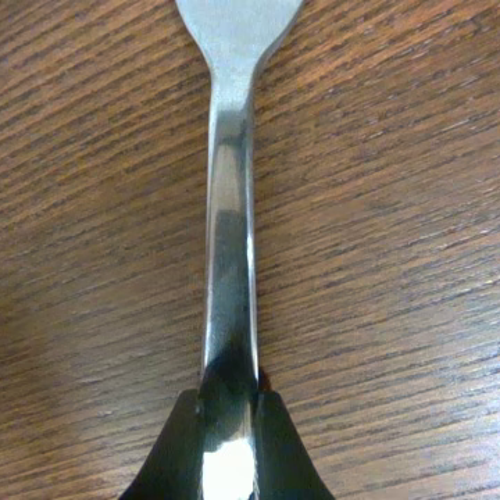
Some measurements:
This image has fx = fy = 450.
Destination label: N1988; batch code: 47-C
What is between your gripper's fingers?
A shiny metal handle

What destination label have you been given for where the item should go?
The destination label is N1988.

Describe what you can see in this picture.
A shiny metal utensil lies on a brown wood-grain surface, with its handle between two dark gripper fingertips at the bottom and its wider end cut off at the top.

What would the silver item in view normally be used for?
Eating or serving food

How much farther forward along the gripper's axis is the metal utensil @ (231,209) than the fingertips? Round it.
1 cm

